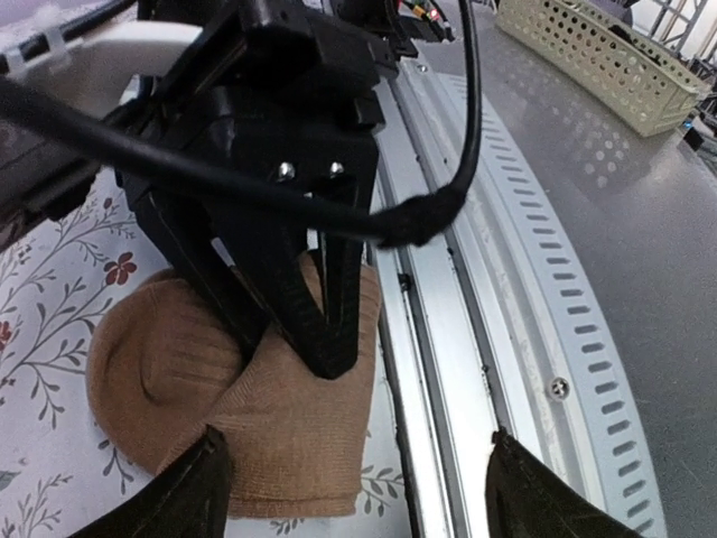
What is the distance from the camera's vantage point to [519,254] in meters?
0.198

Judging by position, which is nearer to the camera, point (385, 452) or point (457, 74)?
point (385, 452)

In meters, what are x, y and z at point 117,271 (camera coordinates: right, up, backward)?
(-0.113, -0.004, -0.157)

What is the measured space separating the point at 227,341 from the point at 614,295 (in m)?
0.211

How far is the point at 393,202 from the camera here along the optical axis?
20.9 cm

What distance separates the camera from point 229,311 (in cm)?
11.9

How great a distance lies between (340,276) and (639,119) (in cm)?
42.3

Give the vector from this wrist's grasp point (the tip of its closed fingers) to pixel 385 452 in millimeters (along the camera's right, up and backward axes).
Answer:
(11, -20, -39)

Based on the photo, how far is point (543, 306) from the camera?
0.181 metres

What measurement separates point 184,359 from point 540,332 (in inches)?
6.27

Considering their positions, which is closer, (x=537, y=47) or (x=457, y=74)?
(x=457, y=74)

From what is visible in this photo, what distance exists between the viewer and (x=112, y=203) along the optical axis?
0.179m

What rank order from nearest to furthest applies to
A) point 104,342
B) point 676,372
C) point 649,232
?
point 104,342 → point 676,372 → point 649,232

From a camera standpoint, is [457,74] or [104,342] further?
[457,74]

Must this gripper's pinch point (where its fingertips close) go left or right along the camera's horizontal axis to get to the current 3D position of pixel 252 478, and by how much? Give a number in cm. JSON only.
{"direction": "left", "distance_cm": 2.9}

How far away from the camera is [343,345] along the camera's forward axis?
0.376 feet

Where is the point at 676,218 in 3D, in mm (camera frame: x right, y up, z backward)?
(290, 41, -260)

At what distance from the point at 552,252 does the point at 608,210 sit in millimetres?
88

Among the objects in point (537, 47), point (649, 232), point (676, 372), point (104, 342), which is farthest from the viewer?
point (537, 47)

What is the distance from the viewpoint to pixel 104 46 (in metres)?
0.067

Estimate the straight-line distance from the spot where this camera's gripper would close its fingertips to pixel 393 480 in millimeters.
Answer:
46

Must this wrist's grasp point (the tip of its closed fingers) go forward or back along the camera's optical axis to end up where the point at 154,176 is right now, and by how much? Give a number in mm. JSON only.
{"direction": "back", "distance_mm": 50}

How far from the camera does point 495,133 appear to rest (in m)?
0.266

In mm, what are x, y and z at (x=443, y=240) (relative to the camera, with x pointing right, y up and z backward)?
(46, 12, -198)

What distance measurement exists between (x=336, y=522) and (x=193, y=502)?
2.56 inches

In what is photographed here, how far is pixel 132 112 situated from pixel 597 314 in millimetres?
231

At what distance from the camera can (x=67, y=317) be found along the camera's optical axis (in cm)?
13.9
